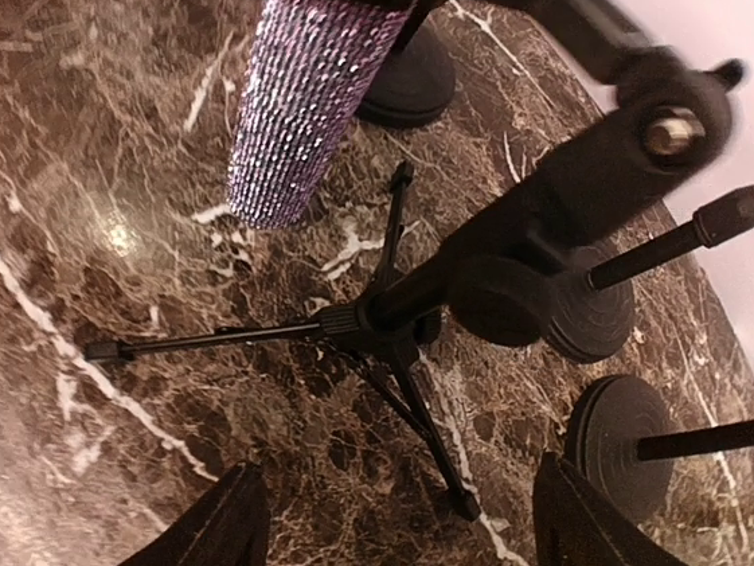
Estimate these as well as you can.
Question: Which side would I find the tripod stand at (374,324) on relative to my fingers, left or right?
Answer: left

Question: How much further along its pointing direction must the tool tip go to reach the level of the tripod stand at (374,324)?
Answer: 7.7 centimeters

